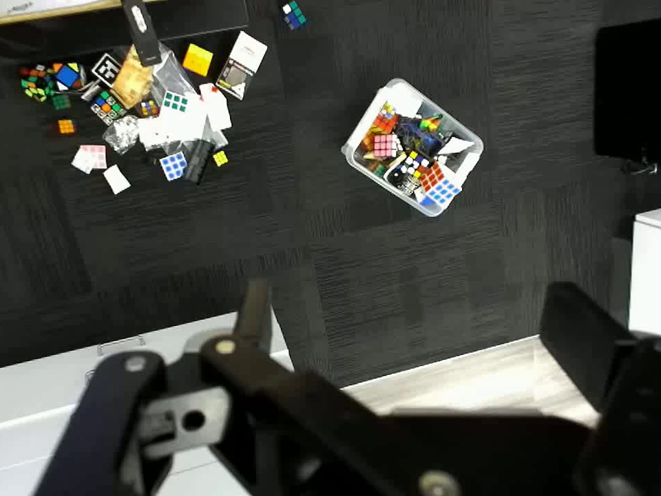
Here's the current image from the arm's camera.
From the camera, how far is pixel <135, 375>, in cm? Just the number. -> 10
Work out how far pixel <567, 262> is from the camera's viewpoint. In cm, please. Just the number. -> 180
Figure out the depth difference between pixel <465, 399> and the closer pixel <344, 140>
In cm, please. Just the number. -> 37
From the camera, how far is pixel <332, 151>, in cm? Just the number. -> 148
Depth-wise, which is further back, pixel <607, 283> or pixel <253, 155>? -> pixel <607, 283>
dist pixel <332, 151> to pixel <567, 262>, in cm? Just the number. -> 94
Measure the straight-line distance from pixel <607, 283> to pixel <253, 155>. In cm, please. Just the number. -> 136
